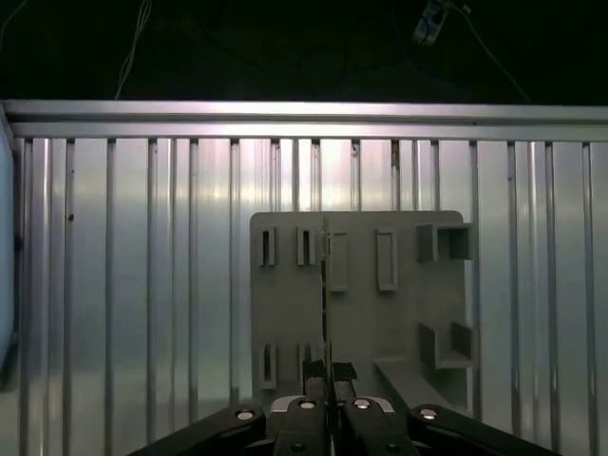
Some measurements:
I'd like the distance from the camera to the spot at x=39, y=364.
A: 17.0 cm
B: 35.3 cm
-> B
Depth comparison between the spot at x=262, y=382 and the spot at x=404, y=392: which is farther?
A: the spot at x=262, y=382
B: the spot at x=404, y=392
-> A
How long would a straight line from the spot at x=404, y=392 to the spot at x=152, y=51 be?
A: 125.4 cm
B: 64.1 cm
-> A
How much distance lies between the spot at x=39, y=364 and the spot at x=400, y=377, point to point?
A: 59.9 cm
B: 33.4 cm
-> B
is the spot at x=591, y=326 nearer to camera compared to the spot at x=152, y=51
A: Yes
B: No
-> A
Give me the range from the camera to the spot at x=400, y=377.
A: 106.9 cm
B: 70.8 cm
C: 31.0 cm
D: 46.8 cm
-> C
Compute the depth of the spot at x=268, y=262 in camera coordinates.
A: 34.8 cm
B: 23.8 cm
-> A
